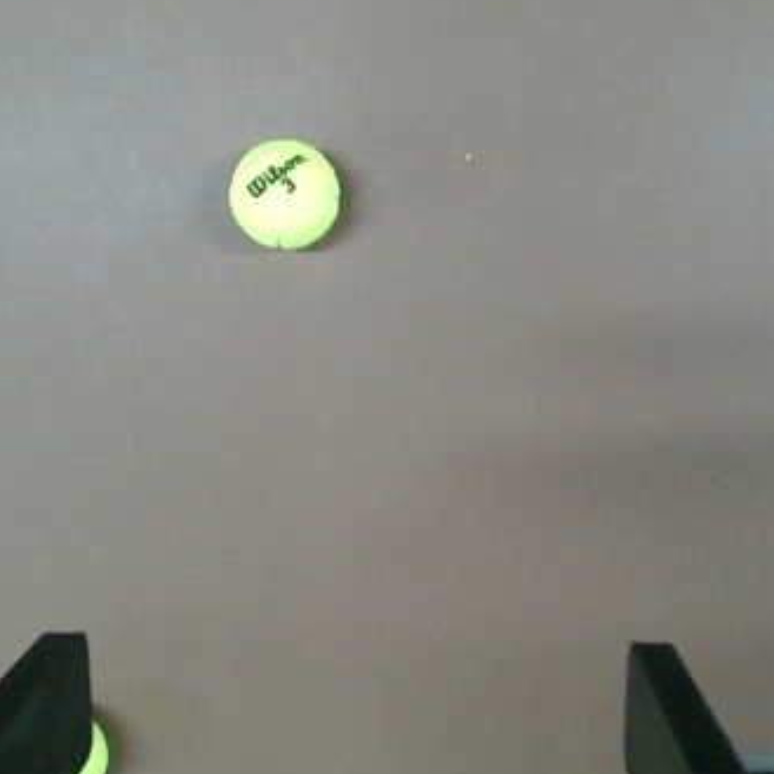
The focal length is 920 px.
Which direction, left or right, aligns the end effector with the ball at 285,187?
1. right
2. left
2
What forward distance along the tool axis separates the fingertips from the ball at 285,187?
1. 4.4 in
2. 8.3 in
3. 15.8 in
3
